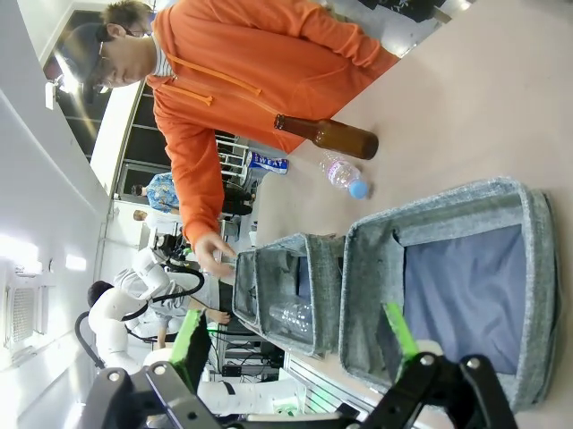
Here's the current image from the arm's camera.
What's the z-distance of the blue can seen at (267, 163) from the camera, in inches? 40.1 in.
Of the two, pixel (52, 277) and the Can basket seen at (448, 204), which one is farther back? Pixel (52, 277).
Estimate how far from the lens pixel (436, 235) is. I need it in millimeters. 398 mm.
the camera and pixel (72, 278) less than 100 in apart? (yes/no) No.
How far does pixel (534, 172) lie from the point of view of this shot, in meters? 0.274 m.
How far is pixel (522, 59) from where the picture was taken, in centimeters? 28.2 cm.
